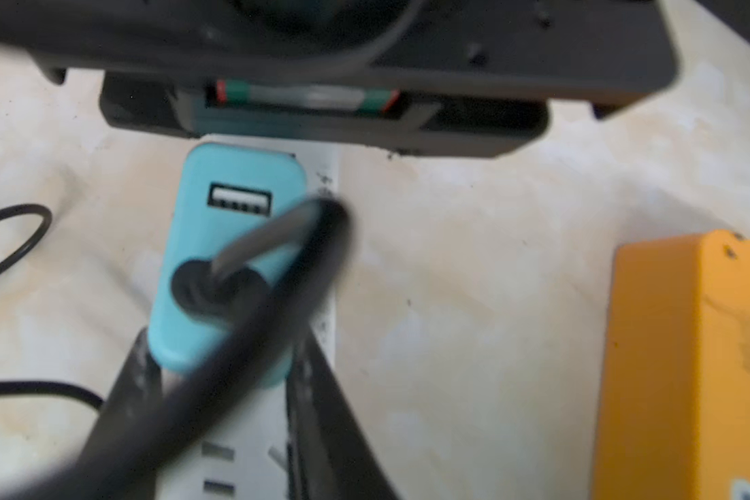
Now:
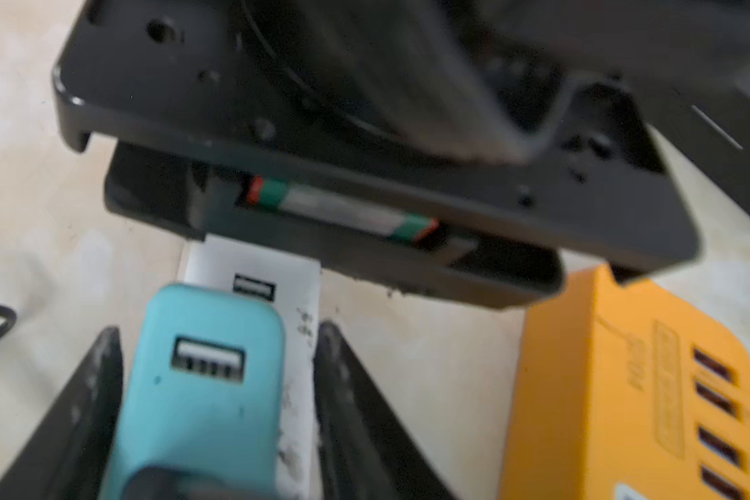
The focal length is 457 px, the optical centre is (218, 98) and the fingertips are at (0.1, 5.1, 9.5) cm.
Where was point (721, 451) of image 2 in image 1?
out of view
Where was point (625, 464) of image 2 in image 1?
[742, 458]
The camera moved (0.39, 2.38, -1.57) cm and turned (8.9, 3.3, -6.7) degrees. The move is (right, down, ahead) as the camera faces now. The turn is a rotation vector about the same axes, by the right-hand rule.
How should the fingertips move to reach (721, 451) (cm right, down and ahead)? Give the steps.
Same point in image 1: out of view, so can't triangulate
Depth ~ 12.9 cm
Right of the camera ~ 14.2 cm
Down from the camera ~ 9.3 cm
Offset = (right, down, depth) - fingertips = (14.2, 9.3, 12.9) - (0.1, 5.1, 9.5) = (14.1, 4.2, 3.4) cm
Between the fingers? no
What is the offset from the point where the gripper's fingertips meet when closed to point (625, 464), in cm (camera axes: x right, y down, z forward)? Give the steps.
Same point in image 1: (742, 458)
Lens distortion: small
Corrected for the turn = (742, 458) rotated by (-8.9, -3.3, 6.7) degrees = (708, 627)
Shift in y = 627 - 464 = 163 px
Pixels from centre = 627 - 98 = 529 px
Depth = (focal length * move down - pixels from centre * move ahead) / shift = (457 * 2.38 - 529 * (-1.57)) / 163 = (1087.66 - (-830.53)) / 163 = 1918.19 / 163 = 11.8 cm
Right of the camera ~ 10.6 cm
Down from the camera ~ 8.8 cm
Offset = (right, down, depth) - fingertips = (10.6, 8.8, 11.8) - (0.1, 5.1, 9.5) = (10.5, 3.7, 2.3) cm
Between the fingers? no
